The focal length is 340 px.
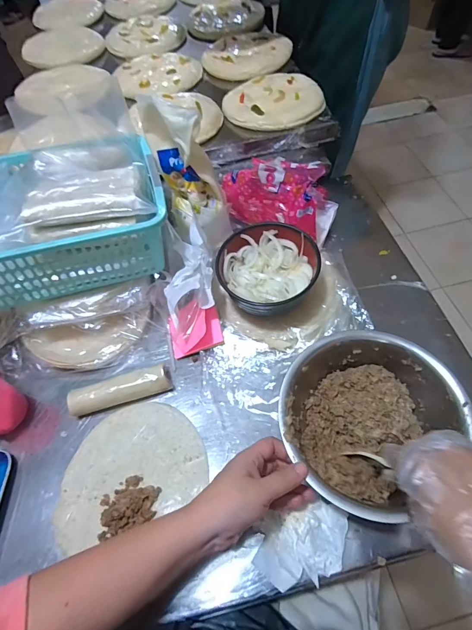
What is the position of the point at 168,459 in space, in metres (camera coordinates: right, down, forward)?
(-0.085, 0.183, 0.435)

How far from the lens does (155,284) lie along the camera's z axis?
1.606ft

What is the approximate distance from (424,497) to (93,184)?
1.605ft

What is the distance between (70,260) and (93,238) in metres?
0.05

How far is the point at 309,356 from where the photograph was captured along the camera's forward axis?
40.5 centimetres

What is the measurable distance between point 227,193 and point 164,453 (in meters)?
0.40

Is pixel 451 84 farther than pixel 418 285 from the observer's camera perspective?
Yes

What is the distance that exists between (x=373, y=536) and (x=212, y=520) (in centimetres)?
19.3

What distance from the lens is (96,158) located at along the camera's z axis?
0.52m

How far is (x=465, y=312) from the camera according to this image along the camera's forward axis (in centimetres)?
126.7

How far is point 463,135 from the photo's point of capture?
69.94 inches

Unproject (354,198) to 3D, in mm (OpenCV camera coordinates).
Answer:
(224, -221, 652)

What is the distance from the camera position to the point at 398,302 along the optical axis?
520 mm

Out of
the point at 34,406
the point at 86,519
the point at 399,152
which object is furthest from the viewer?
the point at 399,152

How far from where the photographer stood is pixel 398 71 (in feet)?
7.35

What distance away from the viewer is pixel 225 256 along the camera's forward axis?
0.51m

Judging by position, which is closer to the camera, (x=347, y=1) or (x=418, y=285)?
(x=418, y=285)

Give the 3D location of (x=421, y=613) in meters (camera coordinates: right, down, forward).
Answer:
(0.454, 0.731, 0.845)

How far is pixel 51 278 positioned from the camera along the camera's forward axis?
0.45m

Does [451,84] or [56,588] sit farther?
[451,84]

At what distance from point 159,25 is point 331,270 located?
33.13 inches

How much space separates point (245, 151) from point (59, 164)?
332mm

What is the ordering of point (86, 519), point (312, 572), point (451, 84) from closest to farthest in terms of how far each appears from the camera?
point (312, 572)
point (86, 519)
point (451, 84)
